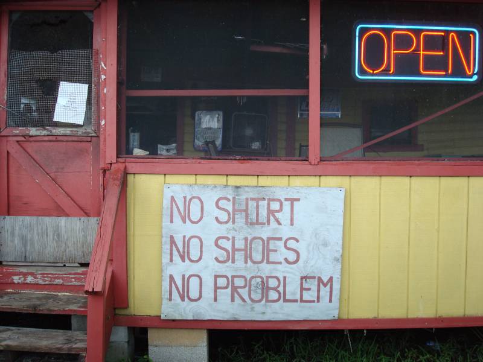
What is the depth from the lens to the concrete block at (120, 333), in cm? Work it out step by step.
Edge pixels: (111, 334), (131, 334)
Actual size across the line of sight: about 15.1 cm
Apparent size = 131 - 111 = 20 px
Focal length: about 420 px
Depth = focal length * actual size / apparent size = 420 * 15.1 / 20 = 317.1 cm
